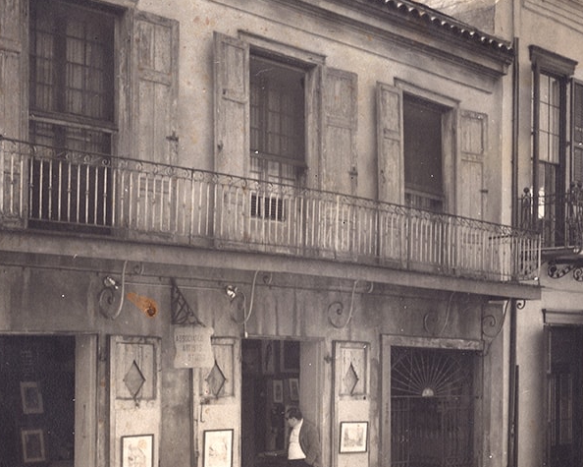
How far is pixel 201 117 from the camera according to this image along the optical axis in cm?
1144

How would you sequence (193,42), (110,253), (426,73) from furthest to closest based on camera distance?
(426,73)
(193,42)
(110,253)

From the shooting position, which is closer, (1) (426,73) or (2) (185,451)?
(2) (185,451)

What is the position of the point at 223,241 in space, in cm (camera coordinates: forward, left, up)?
(1127, 74, -8)

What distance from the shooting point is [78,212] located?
942 cm

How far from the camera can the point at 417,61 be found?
564 inches

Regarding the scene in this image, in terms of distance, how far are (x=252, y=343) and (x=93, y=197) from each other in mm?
4230

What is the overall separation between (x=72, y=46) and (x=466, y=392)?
7.70 meters

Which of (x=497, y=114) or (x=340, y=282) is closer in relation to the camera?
(x=340, y=282)

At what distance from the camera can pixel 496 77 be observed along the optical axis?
51.2 feet

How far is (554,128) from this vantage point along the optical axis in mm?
16590

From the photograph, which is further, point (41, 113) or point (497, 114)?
point (497, 114)

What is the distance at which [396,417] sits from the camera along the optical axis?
45.8ft

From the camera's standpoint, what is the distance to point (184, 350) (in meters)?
10.9

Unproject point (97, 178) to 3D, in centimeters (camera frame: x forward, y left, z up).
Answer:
(1008, 189, 54)

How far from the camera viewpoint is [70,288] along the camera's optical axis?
10.2 m

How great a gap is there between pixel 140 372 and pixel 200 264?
128cm

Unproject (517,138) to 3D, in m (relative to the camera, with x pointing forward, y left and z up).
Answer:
(15.76, -3.54, 1.49)

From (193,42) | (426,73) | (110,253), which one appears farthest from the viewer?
(426,73)

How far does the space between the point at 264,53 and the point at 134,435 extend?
4748mm

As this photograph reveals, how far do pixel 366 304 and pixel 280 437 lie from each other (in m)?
2.45

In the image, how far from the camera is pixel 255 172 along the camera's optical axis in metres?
12.2

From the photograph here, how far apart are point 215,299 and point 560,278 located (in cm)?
714
